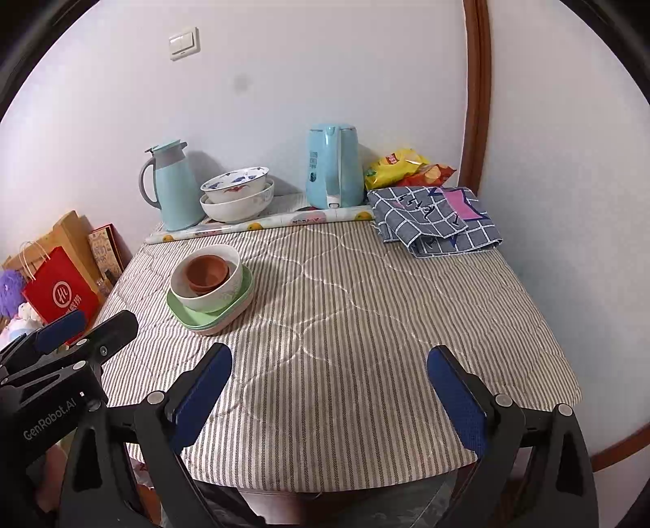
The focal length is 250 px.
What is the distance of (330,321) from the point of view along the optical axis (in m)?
0.358

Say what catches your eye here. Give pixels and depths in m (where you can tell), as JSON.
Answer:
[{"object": "brown bowls", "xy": [207, 272], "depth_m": 0.370}, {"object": "white bowl", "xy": [211, 298], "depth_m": 0.315}, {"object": "green plates", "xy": [202, 319]}]

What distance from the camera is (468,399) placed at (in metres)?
0.072

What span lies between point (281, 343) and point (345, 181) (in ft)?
1.264

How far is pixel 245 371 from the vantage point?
302 mm

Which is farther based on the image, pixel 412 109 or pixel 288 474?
pixel 412 109

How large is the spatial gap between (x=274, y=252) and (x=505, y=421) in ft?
1.565

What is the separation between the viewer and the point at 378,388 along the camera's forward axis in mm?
279

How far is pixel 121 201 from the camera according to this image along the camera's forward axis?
0.623 metres

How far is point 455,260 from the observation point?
1.473 ft

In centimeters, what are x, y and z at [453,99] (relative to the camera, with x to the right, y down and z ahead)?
(36.0, -51.9, 52.7)

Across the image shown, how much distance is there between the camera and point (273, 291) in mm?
410

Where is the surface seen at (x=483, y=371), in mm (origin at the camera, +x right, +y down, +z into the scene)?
(208, 127, 277)

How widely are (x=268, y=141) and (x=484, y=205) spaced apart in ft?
2.179

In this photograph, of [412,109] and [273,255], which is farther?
[412,109]

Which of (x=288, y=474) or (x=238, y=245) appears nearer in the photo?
(x=288, y=474)

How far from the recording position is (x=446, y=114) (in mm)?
561

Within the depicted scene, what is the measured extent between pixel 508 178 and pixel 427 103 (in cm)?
30.5
